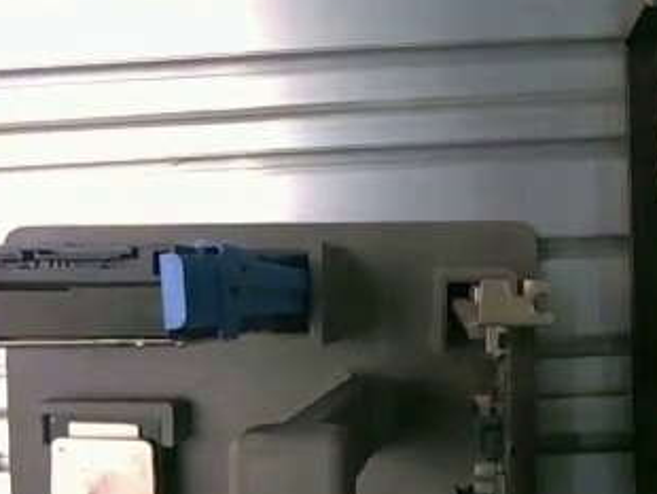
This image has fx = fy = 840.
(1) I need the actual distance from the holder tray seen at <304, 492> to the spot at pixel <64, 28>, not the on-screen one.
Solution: Around 251 millimetres.
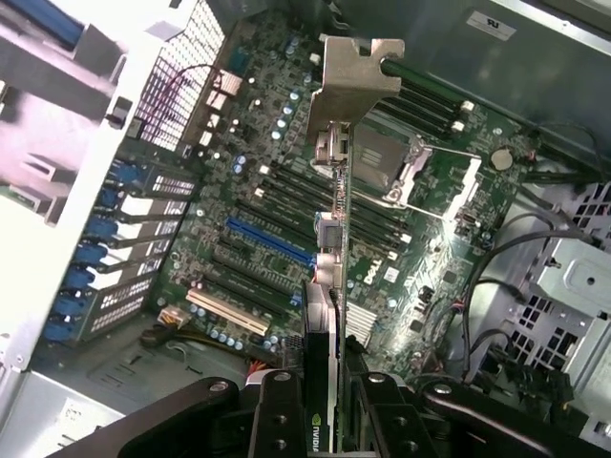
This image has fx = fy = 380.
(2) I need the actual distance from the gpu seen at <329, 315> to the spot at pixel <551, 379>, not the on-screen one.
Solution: Around 247 millimetres.
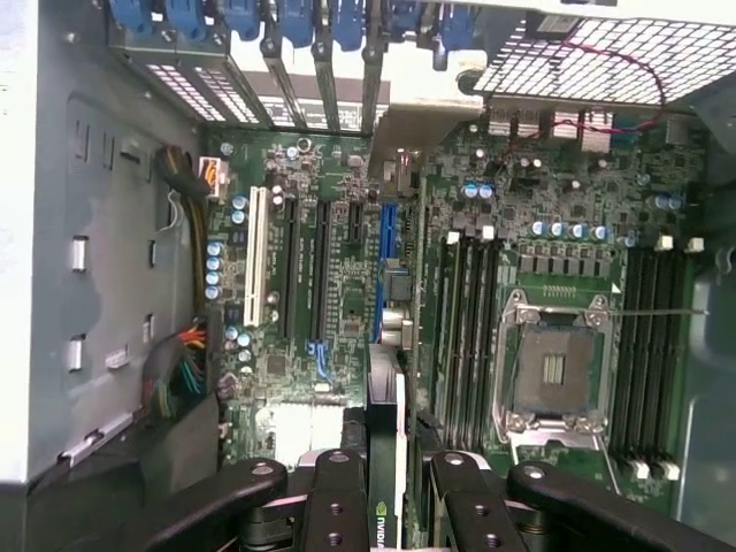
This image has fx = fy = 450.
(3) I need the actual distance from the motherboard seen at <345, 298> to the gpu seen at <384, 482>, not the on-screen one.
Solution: Around 178 millimetres.
